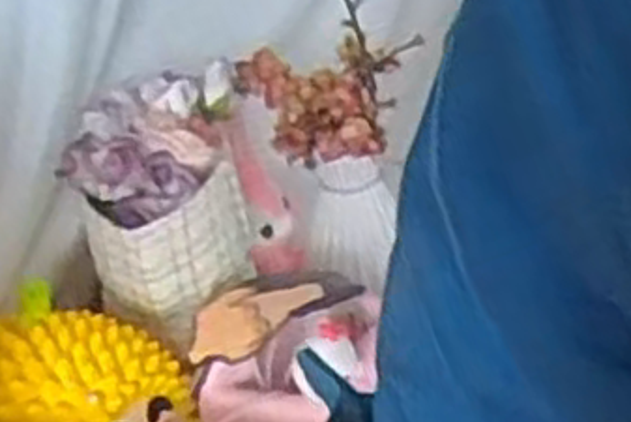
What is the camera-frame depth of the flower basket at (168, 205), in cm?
101.5
